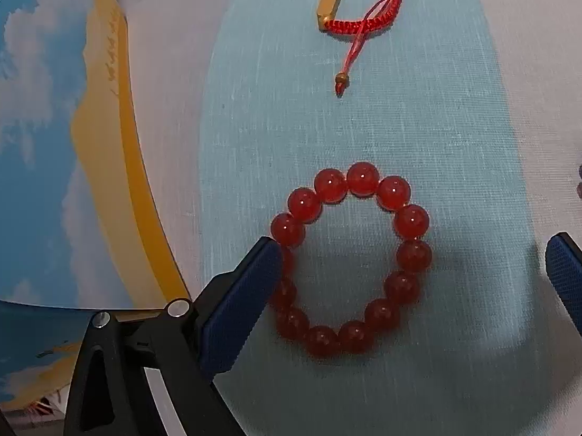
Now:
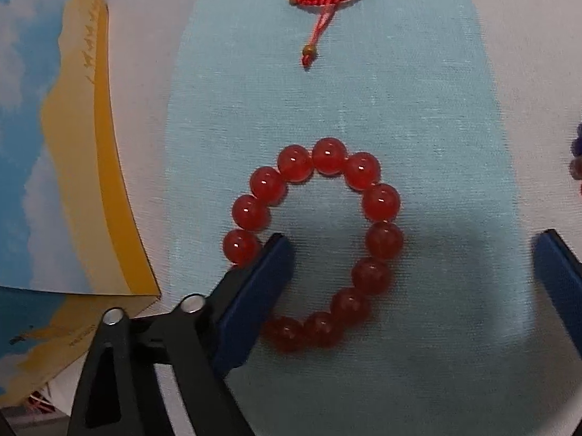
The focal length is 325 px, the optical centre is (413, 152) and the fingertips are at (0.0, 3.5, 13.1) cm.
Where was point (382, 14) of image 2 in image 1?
[407, 43]
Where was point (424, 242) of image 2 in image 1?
[449, 257]
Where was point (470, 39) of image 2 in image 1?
[488, 69]
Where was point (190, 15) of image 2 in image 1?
[216, 33]
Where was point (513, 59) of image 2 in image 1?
[526, 89]
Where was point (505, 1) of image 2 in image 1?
[519, 32]
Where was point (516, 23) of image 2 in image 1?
[530, 53]
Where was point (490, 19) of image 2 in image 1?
[505, 49]
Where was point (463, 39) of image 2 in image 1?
[482, 69]
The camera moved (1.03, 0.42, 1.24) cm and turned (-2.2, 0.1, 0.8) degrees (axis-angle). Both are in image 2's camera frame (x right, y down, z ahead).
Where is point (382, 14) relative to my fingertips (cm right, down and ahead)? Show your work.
In image 1: (407, 43)
Lens distortion: too large to triangulate
Estimated depth ≈ 13.9 cm
Right of the camera ≈ -1.4 cm
Down from the camera ≈ -6.3 cm
From the fingertips = (right, down, depth) − fingertips = (-1.4, -6.3, 13.9) − (0.0, 3.5, 13.1) = (-1.4, -9.8, 0.8) cm
If I closed now, would that point be between the fingertips? no
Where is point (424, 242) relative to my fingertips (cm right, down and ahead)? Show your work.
In image 1: (449, 257)
Lens distortion: small
Without the rotation = (449, 257) rotated by (2.2, -0.1, -0.8) degrees = (449, 243)
Parallax in x = 449 − 424 = 25 px
Pixels from centre = 449 − 413 = 36 px
Depth = (focal length × move right − pixels from centre × move ahead) / parallax = (325 × 1.03 − 36 × 1.24) / 25 = (334.75 − 44.64) / 25 = 290.11 / 25 = 11.6 cm
Right of the camera = (x − centre x) × depth / focal length = (424 − 413) × 11.6 / 325 = 0.4 cm
Down from the camera = (y − centre y) × depth / focal length = (242 − 152) × 11.6 / 325 = 3.2 cm
From the fingertips = (right, down, depth) − fingertips = (0.4, 3.2, 11.6) − (0.0, 3.5, 13.1) = (0.4, -0.3, -1.5) cm
If I closed now, would that point be between the fingertips? yes
